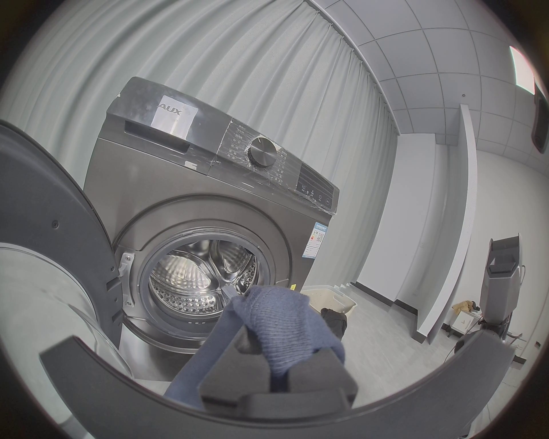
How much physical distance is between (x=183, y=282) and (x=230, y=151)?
1.758 feet

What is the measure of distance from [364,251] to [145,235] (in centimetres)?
247.7

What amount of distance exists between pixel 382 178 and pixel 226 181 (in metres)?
2.313

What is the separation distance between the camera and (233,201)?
0.946 ft

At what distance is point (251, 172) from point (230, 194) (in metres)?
0.059

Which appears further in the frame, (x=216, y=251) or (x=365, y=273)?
(x=365, y=273)

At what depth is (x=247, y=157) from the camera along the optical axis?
10.67 inches

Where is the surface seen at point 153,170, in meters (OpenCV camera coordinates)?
(-0.199, -0.080, 0.198)

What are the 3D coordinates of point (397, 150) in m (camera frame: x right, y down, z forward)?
(2.153, -1.199, 1.983)

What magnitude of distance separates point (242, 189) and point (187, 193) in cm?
10.3

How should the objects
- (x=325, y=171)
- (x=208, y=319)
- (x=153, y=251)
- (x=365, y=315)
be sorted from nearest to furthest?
(x=153, y=251), (x=208, y=319), (x=325, y=171), (x=365, y=315)

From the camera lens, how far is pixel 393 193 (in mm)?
1970

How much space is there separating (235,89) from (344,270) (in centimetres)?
216.6

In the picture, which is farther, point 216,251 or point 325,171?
point 325,171

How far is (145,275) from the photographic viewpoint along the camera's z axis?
22.5 cm

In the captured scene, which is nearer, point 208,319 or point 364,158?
point 208,319

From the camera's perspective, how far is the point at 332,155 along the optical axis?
116.4 centimetres

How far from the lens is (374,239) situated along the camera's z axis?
209.0 cm

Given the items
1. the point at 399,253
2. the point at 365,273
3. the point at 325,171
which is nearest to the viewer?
the point at 325,171

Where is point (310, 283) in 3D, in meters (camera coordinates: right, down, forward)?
(0.390, 0.680, 1.467)

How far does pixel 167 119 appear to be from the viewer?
18.1 cm

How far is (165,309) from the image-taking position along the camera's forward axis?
308 mm

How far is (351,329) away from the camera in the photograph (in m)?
1.004
